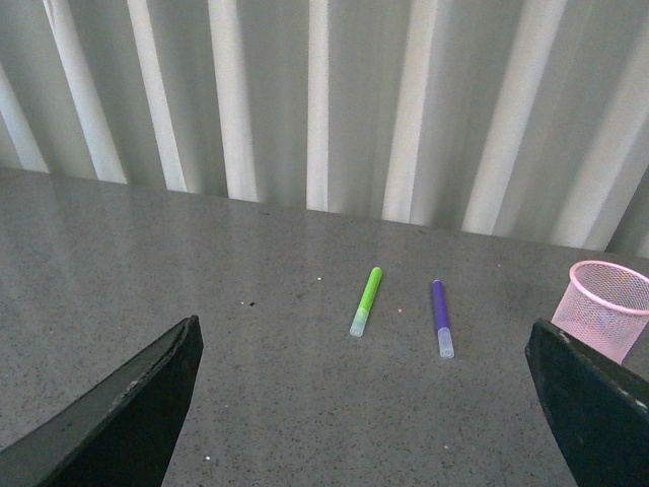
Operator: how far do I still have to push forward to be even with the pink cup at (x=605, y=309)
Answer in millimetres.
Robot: Approx. 244 millimetres.
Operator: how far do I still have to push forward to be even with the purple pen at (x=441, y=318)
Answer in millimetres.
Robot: Approx. 313 millimetres.
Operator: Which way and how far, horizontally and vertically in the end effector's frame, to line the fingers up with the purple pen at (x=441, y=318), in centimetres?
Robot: 13.7 centimetres right and 25.4 centimetres down.
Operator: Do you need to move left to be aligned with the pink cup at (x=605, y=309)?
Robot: Nope.
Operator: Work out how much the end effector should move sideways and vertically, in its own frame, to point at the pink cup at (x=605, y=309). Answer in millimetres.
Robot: 277 millimetres right and 187 millimetres down.
